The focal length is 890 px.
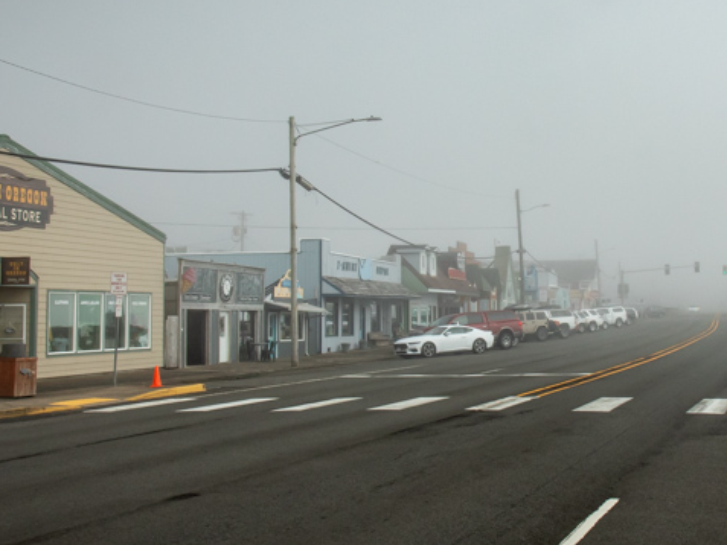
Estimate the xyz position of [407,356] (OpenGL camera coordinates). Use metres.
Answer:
(1.97, -3.68, -38.62)

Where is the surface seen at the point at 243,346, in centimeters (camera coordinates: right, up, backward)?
(-486, -305, -3741)

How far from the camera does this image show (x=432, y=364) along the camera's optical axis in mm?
32116

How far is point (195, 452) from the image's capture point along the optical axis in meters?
11.7

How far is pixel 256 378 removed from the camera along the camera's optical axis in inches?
1106

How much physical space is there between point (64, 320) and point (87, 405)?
8047 millimetres

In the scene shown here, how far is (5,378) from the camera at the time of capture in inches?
830

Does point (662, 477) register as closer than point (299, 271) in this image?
Yes

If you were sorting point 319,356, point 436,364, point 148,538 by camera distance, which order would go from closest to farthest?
point 148,538 < point 436,364 < point 319,356

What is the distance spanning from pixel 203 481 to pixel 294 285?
20.5 metres

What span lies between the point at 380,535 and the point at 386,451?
423 cm

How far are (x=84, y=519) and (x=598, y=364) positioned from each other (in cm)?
2263

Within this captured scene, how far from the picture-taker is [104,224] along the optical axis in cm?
2893

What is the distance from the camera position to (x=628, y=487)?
27.8 ft

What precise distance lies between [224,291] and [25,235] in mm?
9818

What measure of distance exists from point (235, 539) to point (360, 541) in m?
0.98

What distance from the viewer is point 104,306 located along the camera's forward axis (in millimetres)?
28896

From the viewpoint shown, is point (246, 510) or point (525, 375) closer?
point (246, 510)

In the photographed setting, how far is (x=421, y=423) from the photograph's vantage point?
45.7 ft

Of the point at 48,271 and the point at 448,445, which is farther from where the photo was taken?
the point at 48,271

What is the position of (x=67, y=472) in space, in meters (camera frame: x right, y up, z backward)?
(-3.30, -2.27, -10.53)

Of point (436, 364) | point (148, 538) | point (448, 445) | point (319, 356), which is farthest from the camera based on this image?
point (319, 356)

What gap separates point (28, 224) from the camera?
86.2ft
